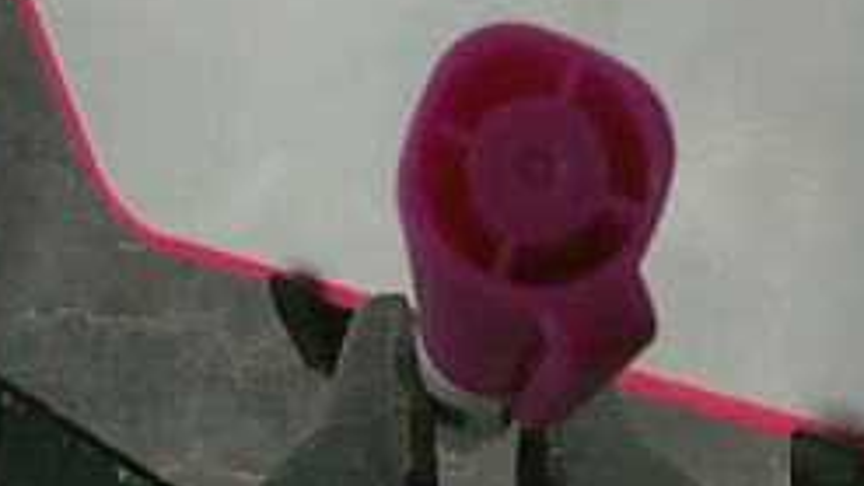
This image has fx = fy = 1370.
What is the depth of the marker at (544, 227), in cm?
6.4
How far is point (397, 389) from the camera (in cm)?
11.5
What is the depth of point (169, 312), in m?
0.430
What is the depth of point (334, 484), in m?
0.095
